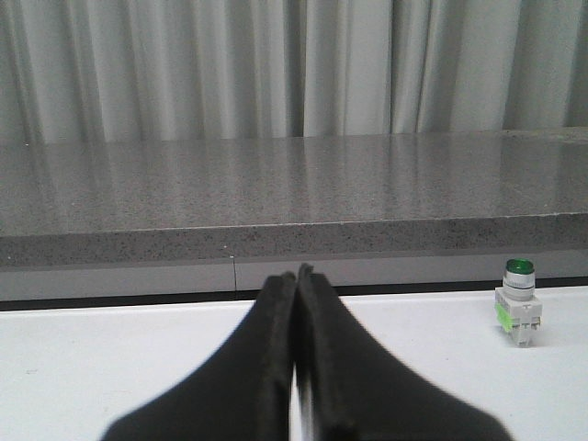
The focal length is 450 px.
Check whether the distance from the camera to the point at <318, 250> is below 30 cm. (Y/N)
N
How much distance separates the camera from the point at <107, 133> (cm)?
111.3 cm
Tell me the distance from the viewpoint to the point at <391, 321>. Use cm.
49.5 cm
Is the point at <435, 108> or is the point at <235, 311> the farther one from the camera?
the point at <435, 108>
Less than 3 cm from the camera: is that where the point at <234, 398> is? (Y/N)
N
